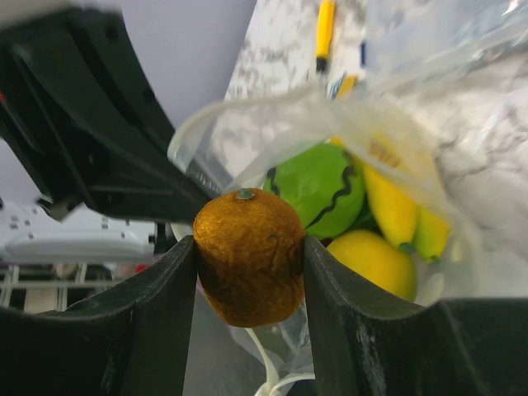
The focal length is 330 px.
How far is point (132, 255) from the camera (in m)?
0.47
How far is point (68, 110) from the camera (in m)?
0.14
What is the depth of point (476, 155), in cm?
26.6
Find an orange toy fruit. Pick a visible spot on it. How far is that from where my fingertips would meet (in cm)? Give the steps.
Where the fingertips would meet: pixel (252, 242), depth: about 14.9 cm
Orange toy fruit: pixel (249, 256), depth: about 12.6 cm
Ahead = object depth - fingertip depth = 12.6 - 14.9 = -2.3 cm
Right of the fingertips: about 0.0 cm
Down from the fingertips: about 0.2 cm
Total distance = sqrt(ahead^2 + right^2 + down^2) = sqrt((-2.3)^2 + 0.0^2 + 0.2^2) = 2.3 cm
